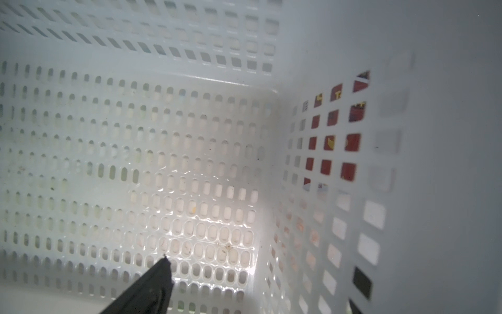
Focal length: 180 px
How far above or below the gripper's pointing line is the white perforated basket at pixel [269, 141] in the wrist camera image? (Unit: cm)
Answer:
Up 3.5 cm.
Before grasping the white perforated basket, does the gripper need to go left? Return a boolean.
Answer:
False
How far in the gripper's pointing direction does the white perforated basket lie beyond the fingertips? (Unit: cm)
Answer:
About 8.1 cm.
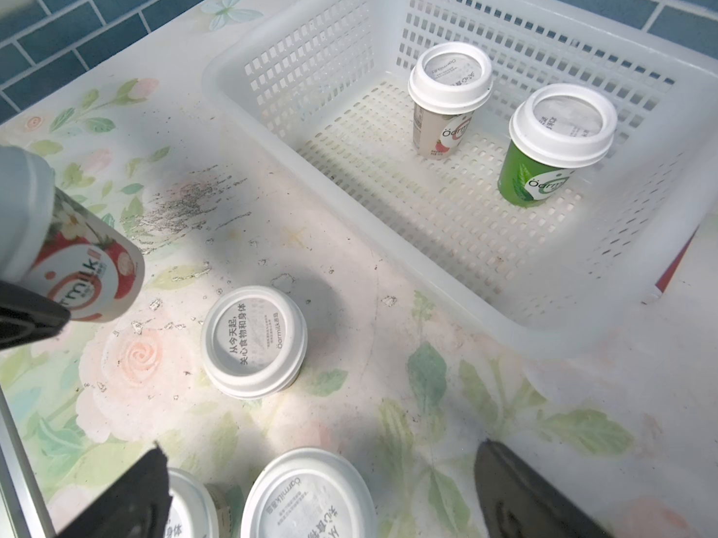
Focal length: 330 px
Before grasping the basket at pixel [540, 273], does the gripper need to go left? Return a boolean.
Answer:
False
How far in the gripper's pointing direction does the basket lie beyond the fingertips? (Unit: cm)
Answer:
About 19.3 cm.
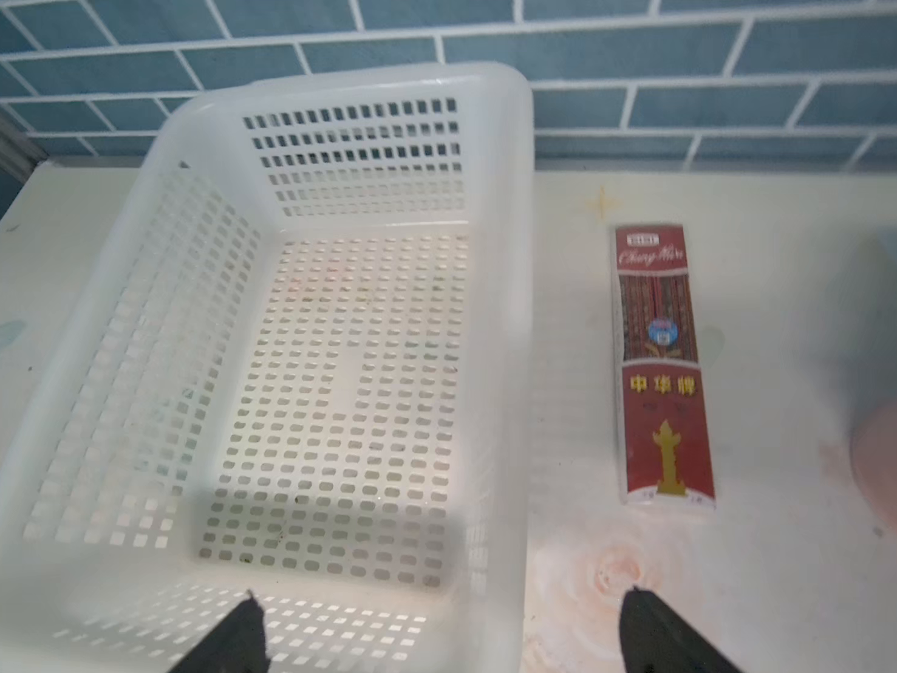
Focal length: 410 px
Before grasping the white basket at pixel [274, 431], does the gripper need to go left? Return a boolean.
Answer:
True
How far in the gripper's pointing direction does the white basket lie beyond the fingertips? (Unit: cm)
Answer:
About 19.5 cm.
